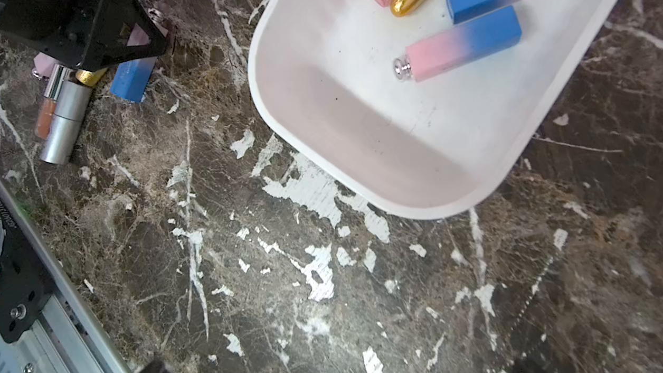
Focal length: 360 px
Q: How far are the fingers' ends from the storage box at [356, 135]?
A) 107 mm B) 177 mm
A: B
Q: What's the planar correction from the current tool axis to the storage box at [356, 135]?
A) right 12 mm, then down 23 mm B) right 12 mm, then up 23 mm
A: A
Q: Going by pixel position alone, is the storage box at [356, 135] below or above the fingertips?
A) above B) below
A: A
